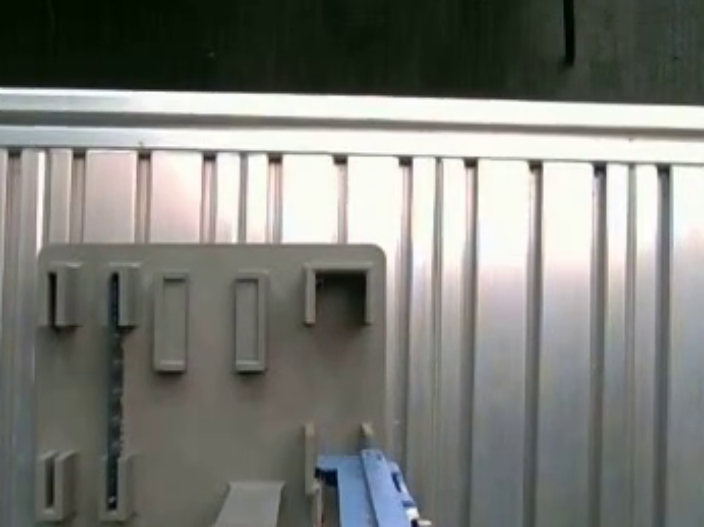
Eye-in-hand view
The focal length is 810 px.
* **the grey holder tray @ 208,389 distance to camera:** 46.8 cm
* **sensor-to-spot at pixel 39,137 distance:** 48.3 cm
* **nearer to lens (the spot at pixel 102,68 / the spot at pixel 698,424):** the spot at pixel 698,424
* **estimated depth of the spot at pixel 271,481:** 46.8 cm
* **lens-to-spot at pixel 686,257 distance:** 49.8 cm
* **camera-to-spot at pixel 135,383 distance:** 46.7 cm
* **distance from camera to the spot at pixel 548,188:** 49.7 cm
